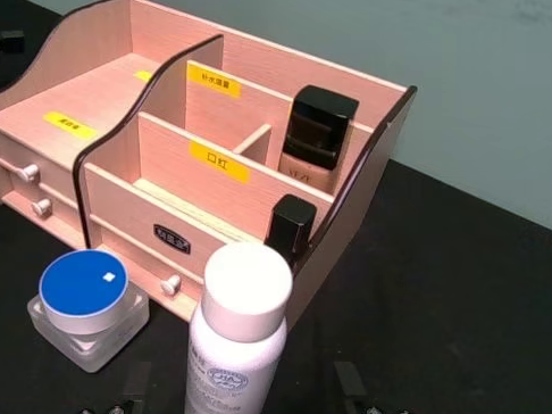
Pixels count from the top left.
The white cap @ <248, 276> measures 1.3 inches across.
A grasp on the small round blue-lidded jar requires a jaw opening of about 2.0 inches.
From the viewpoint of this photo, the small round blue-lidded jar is 10.9 inches away.
